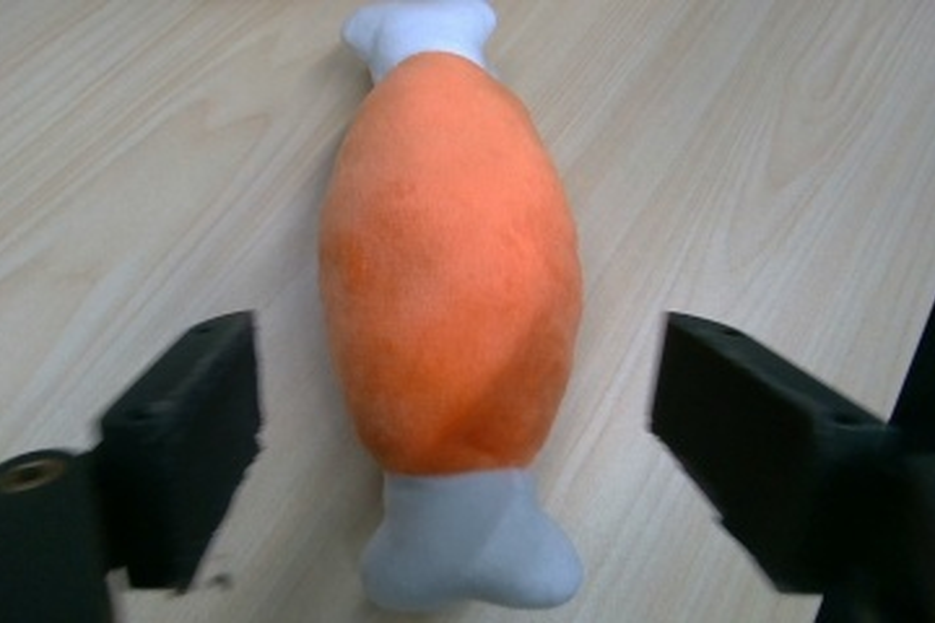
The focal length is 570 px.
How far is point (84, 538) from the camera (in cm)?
5.3
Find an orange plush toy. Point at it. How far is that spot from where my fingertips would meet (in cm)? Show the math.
Where the fingertips would meet: at (456, 349), depth ≈ 11.4 cm
Orange plush toy: at (448, 234), depth ≈ 13.8 cm
Forward = object depth - fingertip depth = 13.8 - 11.4 = 2.4 cm
Right of the fingertips ≈ 0.0 cm
Down from the fingertips ≈ -2.6 cm
Distance = √(forward² + right² + down²) = √(2.4² + 0.0² + (-2.6)²) = 3.5 cm
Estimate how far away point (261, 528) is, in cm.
16.1
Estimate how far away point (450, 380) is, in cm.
12.9
